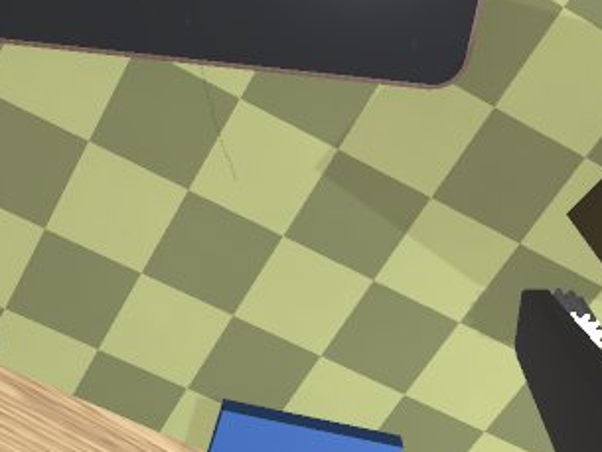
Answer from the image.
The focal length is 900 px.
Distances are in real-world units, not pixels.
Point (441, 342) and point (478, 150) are 0.072 m apart.
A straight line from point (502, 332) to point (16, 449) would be 0.182 m long.
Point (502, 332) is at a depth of 0.316 m.
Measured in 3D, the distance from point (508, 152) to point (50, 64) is 0.144 m.
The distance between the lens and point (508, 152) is 0.286 m.
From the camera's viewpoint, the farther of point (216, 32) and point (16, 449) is point (16, 449).
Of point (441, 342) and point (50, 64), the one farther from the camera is point (441, 342).
